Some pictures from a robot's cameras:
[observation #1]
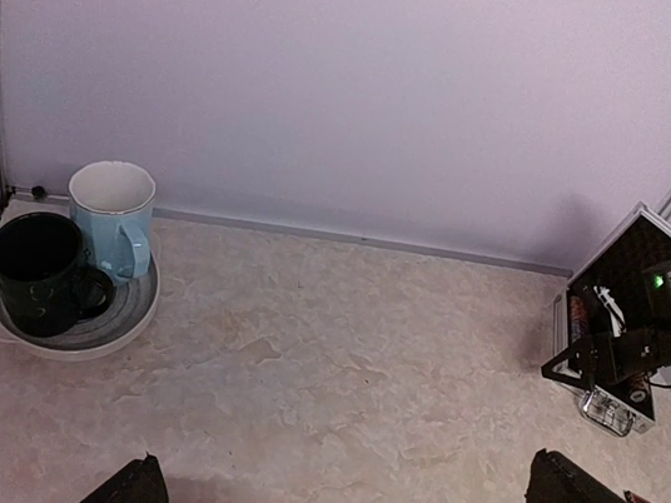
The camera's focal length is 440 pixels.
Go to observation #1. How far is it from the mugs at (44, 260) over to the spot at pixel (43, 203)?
190 mm.
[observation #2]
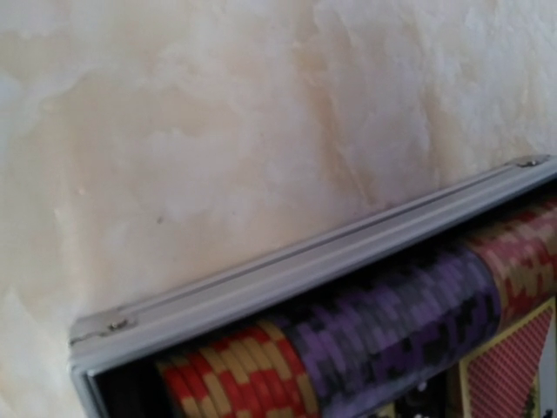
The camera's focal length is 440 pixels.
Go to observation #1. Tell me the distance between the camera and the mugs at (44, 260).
365 mm.
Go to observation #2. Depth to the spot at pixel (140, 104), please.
124 mm.
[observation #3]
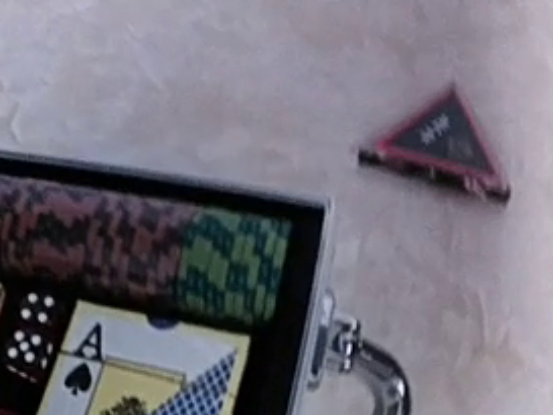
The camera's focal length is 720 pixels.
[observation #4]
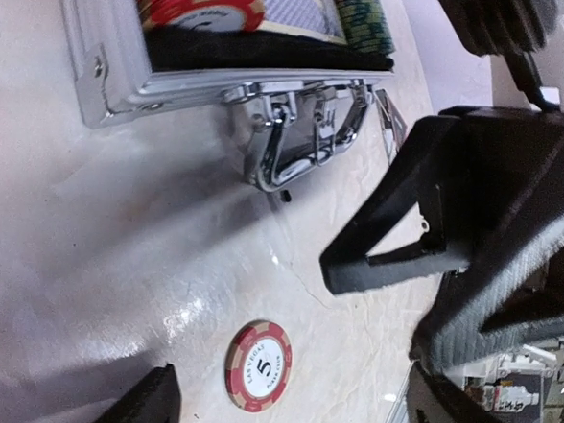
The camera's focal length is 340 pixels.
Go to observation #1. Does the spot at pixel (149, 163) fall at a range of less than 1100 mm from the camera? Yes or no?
Yes.
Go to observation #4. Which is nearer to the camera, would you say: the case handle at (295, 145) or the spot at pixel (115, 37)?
The spot at pixel (115, 37).
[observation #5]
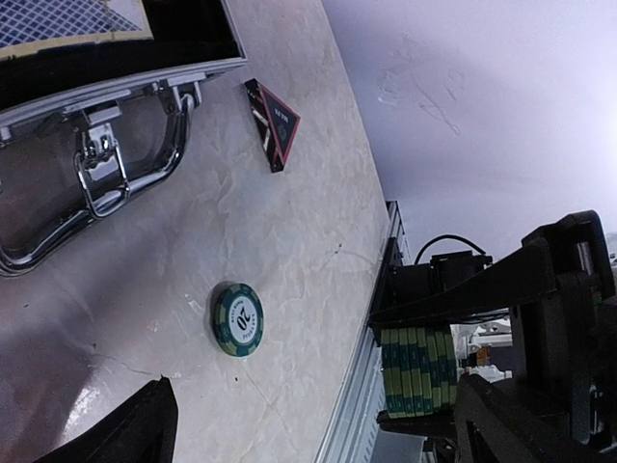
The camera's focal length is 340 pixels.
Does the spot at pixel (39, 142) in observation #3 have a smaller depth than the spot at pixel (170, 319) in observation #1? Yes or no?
Yes.
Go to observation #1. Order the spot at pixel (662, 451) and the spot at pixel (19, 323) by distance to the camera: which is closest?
The spot at pixel (19, 323).
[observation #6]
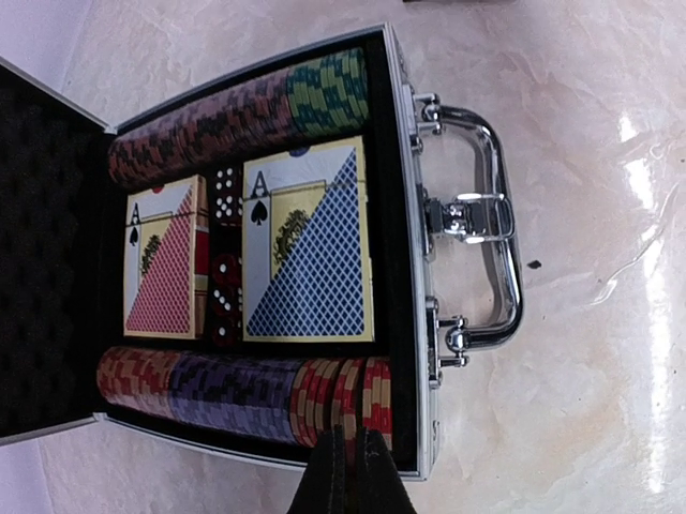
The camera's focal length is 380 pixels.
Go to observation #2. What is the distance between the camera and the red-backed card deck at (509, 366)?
164 mm.
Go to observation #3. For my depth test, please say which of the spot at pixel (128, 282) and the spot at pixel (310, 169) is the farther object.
The spot at pixel (310, 169).
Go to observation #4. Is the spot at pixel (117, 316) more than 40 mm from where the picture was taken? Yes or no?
Yes.
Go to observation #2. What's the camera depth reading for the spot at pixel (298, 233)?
148 mm.
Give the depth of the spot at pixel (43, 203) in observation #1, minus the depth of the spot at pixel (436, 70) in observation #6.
321 mm.
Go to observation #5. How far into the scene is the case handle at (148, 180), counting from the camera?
129 mm.
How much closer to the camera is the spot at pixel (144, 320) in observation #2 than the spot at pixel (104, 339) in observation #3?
134 mm.
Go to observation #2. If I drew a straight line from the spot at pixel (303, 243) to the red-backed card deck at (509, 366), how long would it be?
103 mm.
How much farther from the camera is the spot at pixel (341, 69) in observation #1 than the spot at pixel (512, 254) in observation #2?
347 mm.
